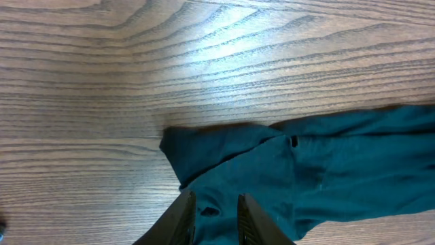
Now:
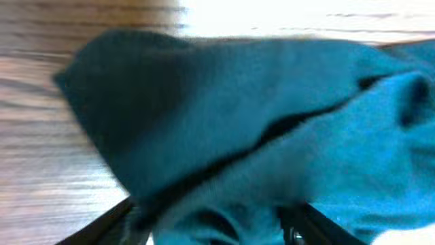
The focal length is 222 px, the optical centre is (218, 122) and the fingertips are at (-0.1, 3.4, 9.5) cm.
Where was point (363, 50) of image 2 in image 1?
[262, 128]
